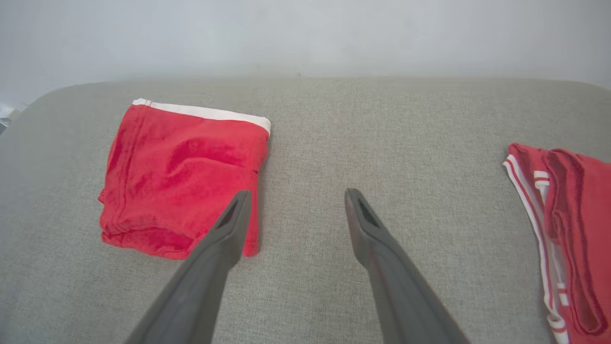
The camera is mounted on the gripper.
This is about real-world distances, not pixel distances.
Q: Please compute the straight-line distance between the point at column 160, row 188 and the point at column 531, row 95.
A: roughly 18 inches
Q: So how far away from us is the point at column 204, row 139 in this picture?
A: roughly 9 inches
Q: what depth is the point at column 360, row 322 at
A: roughly 7 inches
